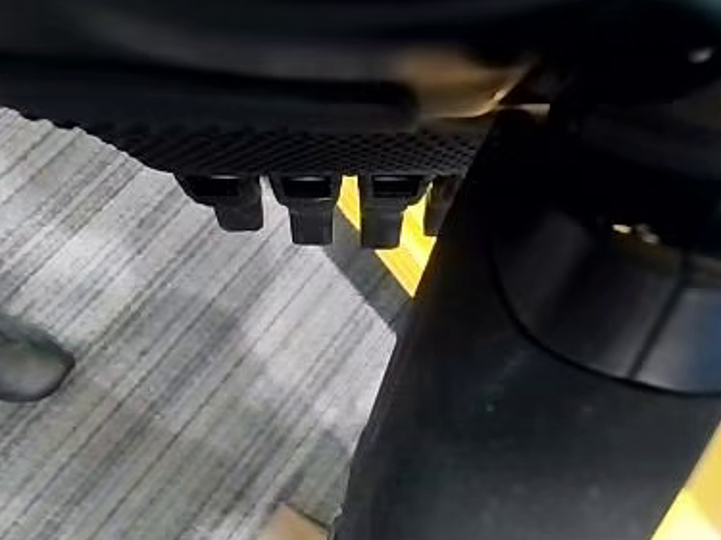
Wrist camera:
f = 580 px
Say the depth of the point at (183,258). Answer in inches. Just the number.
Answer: 22.5
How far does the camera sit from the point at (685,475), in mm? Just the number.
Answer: 72
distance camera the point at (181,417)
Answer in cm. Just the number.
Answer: 57.0
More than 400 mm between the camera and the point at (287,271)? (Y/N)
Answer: Y.
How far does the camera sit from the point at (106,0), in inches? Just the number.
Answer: 1.9
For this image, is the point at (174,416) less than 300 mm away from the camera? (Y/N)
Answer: N.
